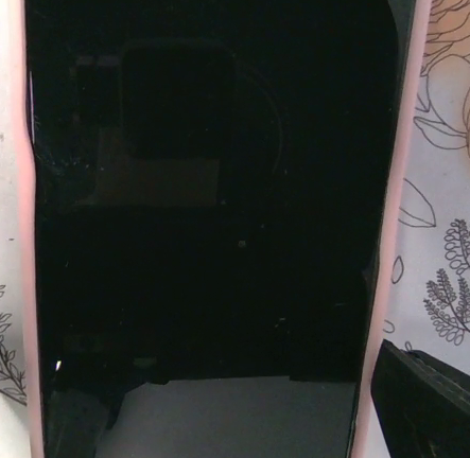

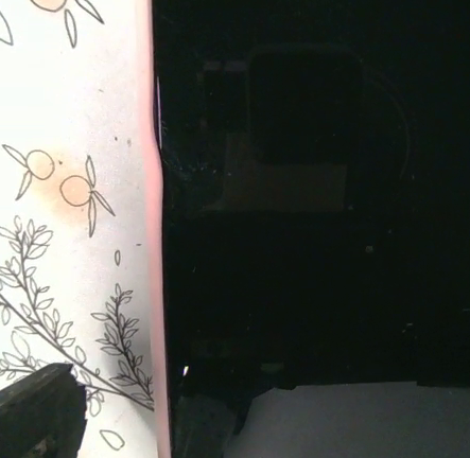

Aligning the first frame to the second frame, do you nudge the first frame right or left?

Right

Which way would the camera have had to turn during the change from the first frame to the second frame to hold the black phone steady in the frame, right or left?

Right

